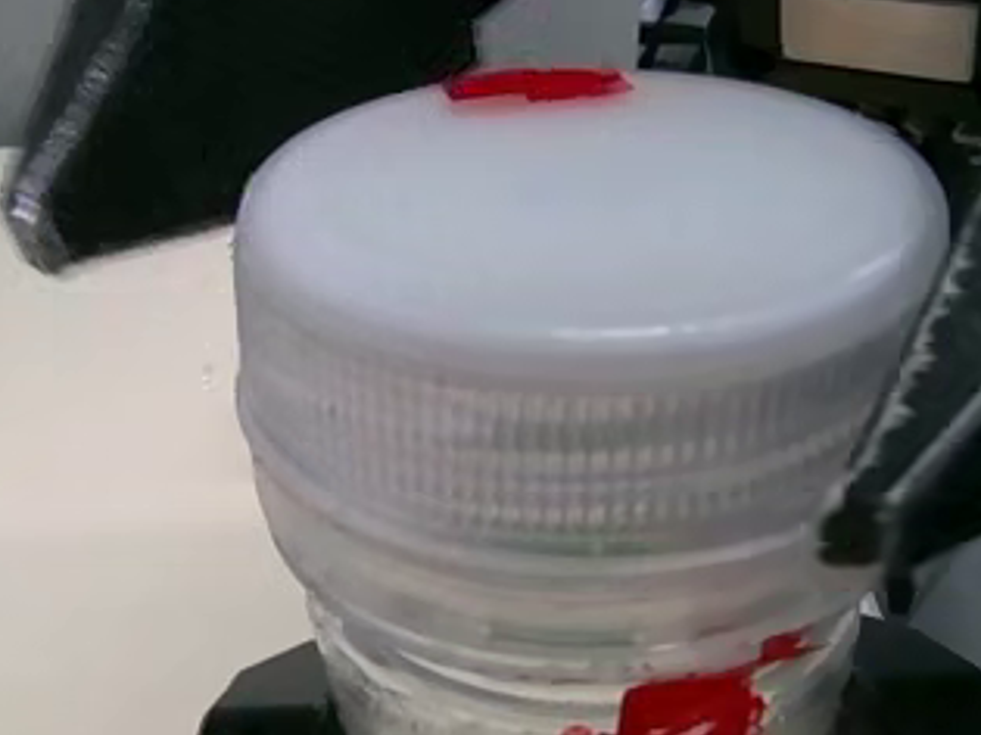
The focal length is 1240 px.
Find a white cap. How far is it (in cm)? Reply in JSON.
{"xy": [565, 309], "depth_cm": 5.4}
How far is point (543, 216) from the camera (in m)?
0.06
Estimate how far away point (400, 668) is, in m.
0.07
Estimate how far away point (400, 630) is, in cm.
6.3
